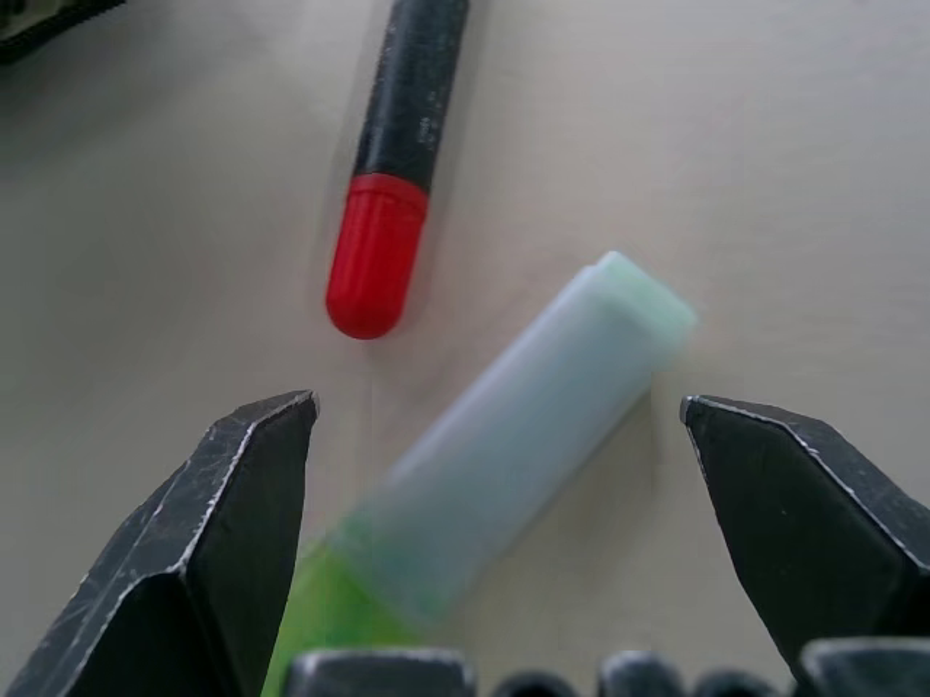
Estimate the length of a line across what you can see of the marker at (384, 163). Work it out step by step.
True size: about 1.6 cm
Edge pixels: (357, 158), (431, 173)
Size in pixels = sqrt((431 - 357)^2 + (173 - 158)^2) = 76 px
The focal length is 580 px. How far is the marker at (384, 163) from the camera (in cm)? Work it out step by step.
Depth = focal length * true size / size in pixels = 580 * 1.6 / 76 = 12.2 cm
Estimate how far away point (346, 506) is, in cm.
11.3
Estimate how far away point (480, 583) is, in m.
0.107
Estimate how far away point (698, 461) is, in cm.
10.8
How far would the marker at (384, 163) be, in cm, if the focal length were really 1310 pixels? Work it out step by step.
Depth = focal length * true size / size in pixels = 1310 * 1.6 / 76 = 27.6 cm
